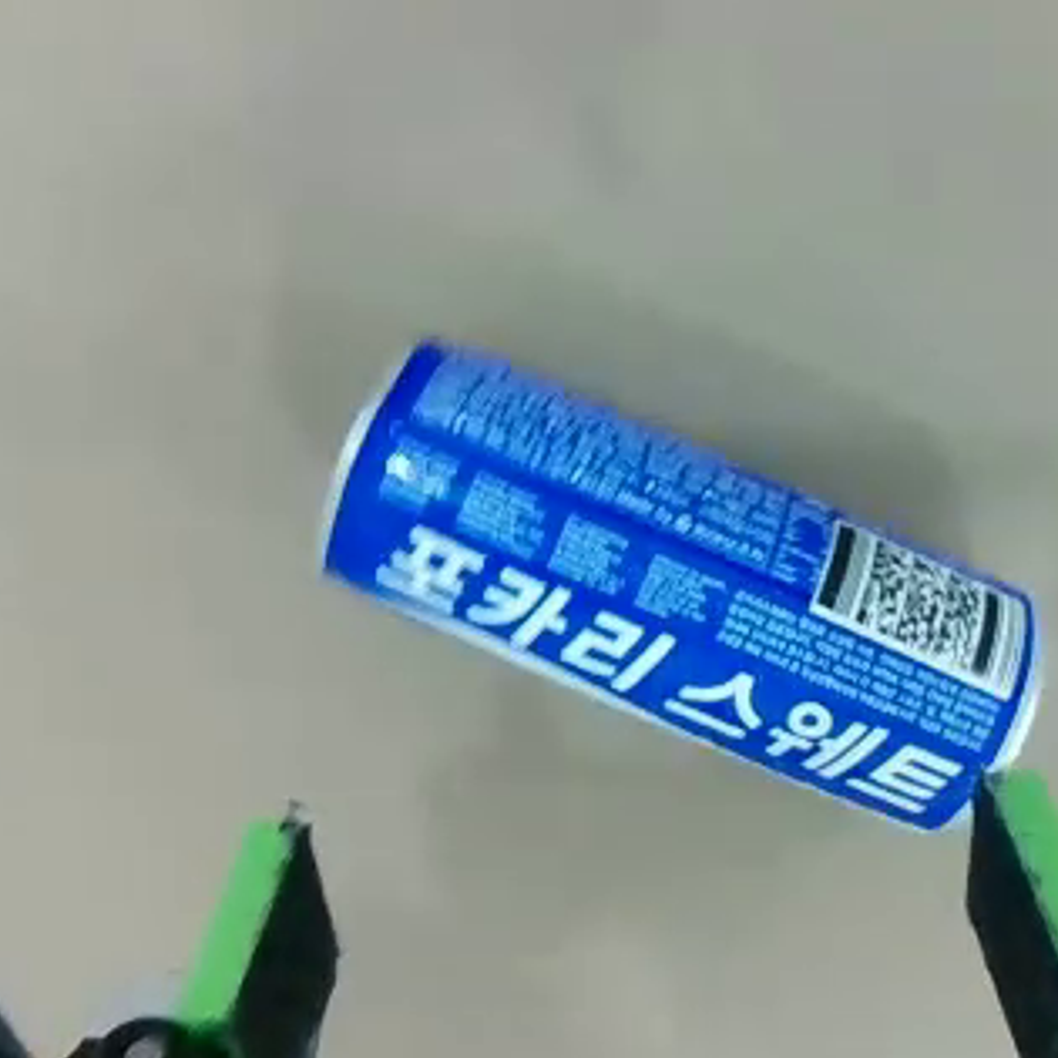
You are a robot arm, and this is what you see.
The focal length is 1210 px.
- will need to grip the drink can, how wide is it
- About 1.8 in, judging by the image.
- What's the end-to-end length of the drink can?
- It comes to about 5.1 in.
